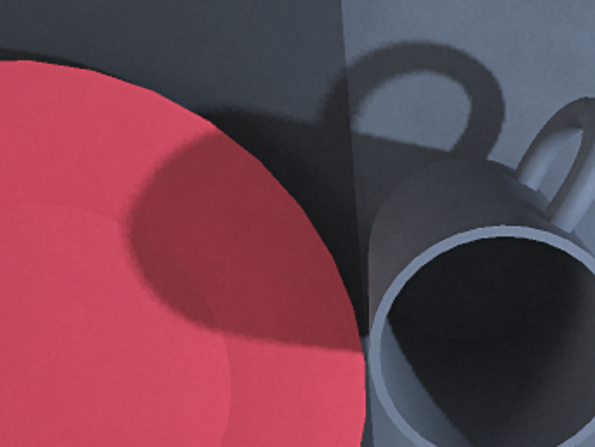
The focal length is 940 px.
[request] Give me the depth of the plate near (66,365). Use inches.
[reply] 14.7 inches
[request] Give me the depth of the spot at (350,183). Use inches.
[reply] 13.8 inches
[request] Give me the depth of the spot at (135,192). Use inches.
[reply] 13.7 inches
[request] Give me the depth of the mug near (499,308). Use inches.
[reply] 14.0 inches
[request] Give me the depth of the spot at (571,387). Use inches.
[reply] 11.3 inches
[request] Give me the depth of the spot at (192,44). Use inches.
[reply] 13.5 inches
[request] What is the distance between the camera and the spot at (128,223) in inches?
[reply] 14.0 inches
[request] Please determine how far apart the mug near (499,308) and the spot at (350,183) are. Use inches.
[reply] 2.9 inches
